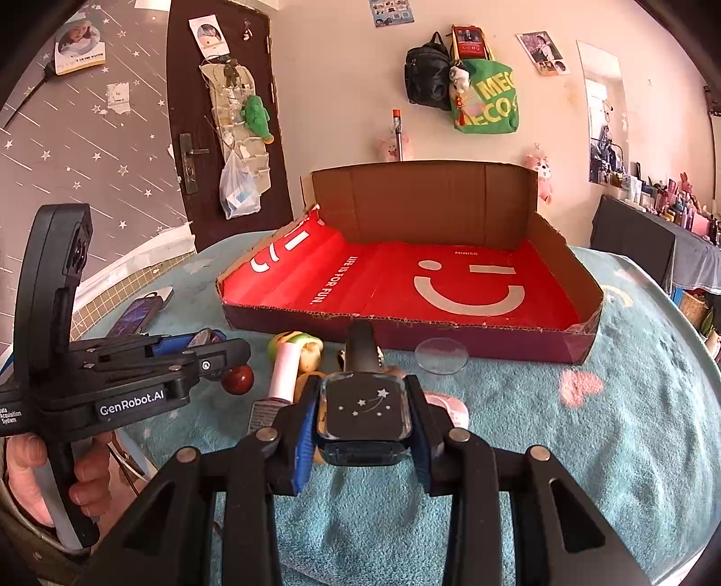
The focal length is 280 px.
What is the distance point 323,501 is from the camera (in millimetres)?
131

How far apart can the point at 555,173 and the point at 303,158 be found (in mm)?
1407

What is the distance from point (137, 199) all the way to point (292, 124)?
1.054 meters

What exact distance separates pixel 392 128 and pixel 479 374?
55.07 inches

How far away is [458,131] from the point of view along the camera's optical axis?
1093mm

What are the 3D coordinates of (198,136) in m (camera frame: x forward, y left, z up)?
(0.807, 0.665, 0.720)

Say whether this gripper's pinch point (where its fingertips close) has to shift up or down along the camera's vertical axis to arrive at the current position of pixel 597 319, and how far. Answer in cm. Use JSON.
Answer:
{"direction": "up", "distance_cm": 3.2}

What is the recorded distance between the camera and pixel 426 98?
950 millimetres

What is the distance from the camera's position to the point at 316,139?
131.4 cm

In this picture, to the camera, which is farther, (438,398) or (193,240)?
(193,240)

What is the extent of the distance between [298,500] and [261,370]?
4.99 inches

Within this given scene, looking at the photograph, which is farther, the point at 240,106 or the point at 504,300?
the point at 240,106

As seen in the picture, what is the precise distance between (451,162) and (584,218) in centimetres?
137.0

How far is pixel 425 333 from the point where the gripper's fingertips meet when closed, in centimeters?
9.2

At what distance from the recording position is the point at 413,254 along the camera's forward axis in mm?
399

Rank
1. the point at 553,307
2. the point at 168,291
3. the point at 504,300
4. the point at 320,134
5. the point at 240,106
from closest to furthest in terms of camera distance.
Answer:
the point at 553,307, the point at 504,300, the point at 168,291, the point at 240,106, the point at 320,134

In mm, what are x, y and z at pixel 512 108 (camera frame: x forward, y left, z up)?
(844, -679, 920)

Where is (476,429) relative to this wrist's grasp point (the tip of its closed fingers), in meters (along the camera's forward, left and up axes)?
(0.031, -0.075, -0.041)

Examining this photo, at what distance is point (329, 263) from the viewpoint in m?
0.404

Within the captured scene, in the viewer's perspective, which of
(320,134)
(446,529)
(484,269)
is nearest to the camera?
(446,529)

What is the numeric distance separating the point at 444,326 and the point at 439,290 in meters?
0.123

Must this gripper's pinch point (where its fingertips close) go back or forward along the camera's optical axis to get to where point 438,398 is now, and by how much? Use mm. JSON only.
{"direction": "forward", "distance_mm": 32}

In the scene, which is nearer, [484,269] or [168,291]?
[484,269]

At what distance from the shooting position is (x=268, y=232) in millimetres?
661

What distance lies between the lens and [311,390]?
0.337ft

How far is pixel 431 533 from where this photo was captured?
108 mm

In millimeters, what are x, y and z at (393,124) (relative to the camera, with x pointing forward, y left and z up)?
(1168, -163, 964)
